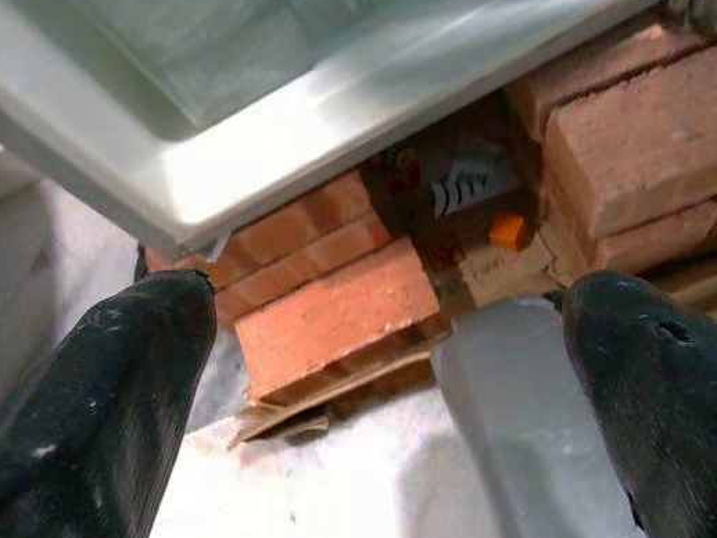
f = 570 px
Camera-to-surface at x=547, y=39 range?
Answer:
Roughly 39.8 cm.
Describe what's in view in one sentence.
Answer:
Black gripper fingers reach over reddish bricks and cardboard, with a small bright orange block among them, a smooth grey object by the right finger and a pale frame with a glassy panel at the top.
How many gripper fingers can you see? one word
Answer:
Two
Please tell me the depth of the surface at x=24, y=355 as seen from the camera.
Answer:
Somewhere near 77.0 cm.
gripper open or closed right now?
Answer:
The gripper is open, with a wide gap between its fingers.
